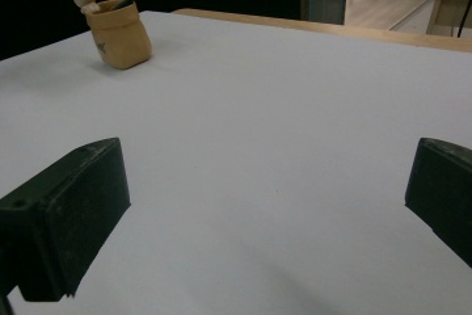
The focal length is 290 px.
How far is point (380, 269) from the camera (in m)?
0.150
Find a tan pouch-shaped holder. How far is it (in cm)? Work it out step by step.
Position in the image: (121, 38)
Edge pixels: (95, 42), (142, 24)
Apparent span = √((142 - 95)² + (42 - 24)²) = 50 px
True span ≈ 7.2 cm
Depth = focal length · true span / apparent span = 290 · 7.2 / 50 = 41.8 cm
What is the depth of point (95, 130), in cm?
29.5
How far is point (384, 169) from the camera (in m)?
0.203
